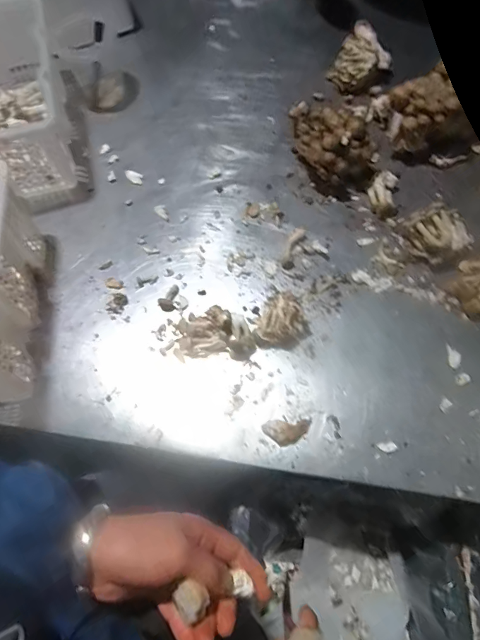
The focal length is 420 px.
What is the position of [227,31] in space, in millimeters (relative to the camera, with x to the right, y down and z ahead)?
(-30, -697, 1023)

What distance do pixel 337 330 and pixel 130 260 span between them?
377mm

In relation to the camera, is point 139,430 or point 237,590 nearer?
point 237,590

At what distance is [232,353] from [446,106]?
56.5 centimetres

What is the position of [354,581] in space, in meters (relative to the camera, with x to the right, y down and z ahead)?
(0.235, 0.535, 0.867)

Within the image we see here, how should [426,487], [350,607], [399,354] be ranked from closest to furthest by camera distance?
[426,487] < [399,354] < [350,607]

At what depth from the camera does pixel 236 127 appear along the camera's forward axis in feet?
2.90

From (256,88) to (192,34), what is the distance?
0.25 metres

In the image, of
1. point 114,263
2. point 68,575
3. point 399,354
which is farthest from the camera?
point 114,263

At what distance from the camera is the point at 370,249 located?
74.6 cm

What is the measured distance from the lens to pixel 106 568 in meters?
0.28

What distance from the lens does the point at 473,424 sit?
619 mm

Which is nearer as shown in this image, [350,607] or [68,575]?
[68,575]

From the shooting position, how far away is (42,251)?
0.78 m

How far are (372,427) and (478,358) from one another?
20.3 centimetres

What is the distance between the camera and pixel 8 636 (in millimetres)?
202

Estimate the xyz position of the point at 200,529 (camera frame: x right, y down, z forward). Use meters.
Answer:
(-0.031, 0.164, 0.331)

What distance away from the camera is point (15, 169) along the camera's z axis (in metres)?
0.82

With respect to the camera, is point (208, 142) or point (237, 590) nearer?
point (237, 590)

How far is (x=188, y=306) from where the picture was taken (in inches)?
28.10

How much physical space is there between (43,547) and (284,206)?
0.66 meters

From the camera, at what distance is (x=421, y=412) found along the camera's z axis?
629 millimetres

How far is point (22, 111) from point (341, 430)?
35.96 inches
